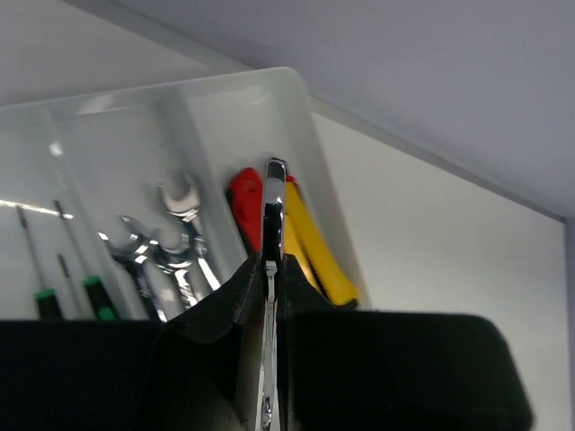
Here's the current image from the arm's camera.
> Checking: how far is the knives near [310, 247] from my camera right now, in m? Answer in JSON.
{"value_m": 0.284}
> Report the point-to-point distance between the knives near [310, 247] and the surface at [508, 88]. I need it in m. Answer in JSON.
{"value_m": 0.215}
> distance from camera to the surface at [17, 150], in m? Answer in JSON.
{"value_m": 0.194}
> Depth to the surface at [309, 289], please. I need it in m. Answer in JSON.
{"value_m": 0.101}
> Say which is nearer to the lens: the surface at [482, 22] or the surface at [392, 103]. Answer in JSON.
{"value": "surface at [482, 22]"}
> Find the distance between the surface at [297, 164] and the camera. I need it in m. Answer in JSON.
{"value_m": 0.309}
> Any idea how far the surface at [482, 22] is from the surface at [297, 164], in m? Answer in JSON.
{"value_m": 0.164}
